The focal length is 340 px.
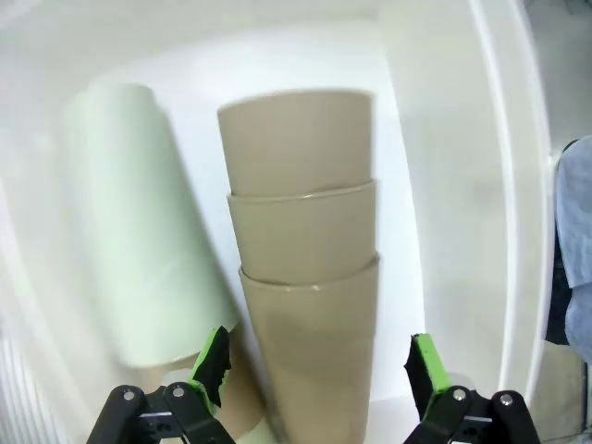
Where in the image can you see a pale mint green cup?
(143,232)

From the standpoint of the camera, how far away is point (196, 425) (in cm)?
7.8

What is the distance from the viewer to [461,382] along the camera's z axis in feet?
0.291

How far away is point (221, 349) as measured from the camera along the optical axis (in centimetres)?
12.2

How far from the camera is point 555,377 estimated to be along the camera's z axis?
1.128m

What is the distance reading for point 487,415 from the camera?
73 mm

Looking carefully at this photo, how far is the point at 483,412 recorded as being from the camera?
0.075 meters

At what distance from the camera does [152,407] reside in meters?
0.084

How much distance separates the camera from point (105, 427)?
2.76 inches
